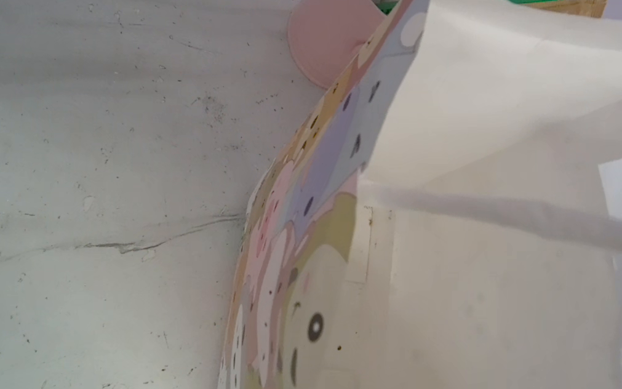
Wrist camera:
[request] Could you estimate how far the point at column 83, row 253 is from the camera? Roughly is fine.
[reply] 292 mm
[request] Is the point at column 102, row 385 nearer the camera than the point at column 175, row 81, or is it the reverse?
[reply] The point at column 102, row 385
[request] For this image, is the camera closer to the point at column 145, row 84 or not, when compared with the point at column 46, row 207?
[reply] No
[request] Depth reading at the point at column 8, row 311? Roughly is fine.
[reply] 267 mm
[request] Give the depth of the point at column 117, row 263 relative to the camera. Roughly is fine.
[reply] 301 mm
